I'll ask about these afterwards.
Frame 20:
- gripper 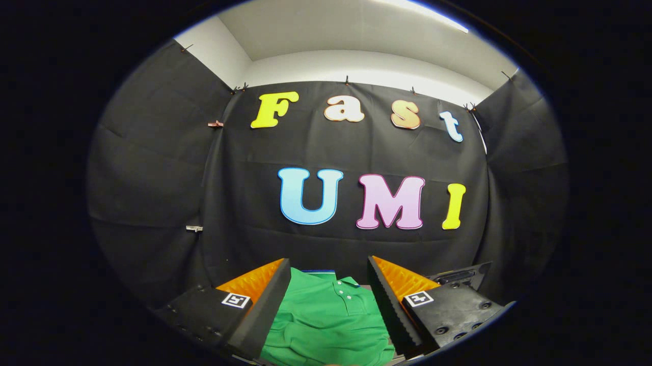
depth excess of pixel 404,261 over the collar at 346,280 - 0.398 m
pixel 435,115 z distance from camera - 0.876 m
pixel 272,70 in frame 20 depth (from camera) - 0.922 m
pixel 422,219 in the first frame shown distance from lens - 0.773 m
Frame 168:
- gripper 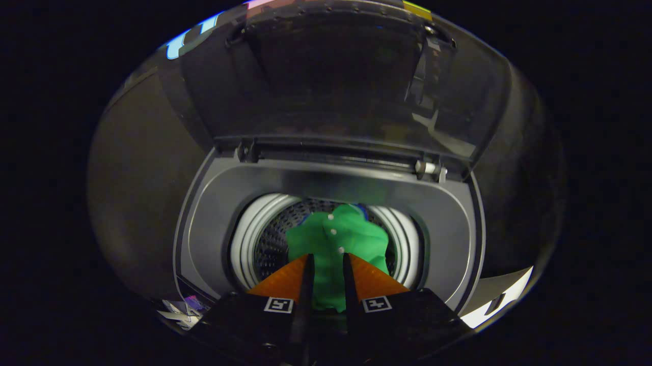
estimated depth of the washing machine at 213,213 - 0.195 m
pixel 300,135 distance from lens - 0.194 m
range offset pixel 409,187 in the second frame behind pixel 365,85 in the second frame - 0.060 m
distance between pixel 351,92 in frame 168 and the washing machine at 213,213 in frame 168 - 0.255 m
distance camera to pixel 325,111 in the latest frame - 0.160 m
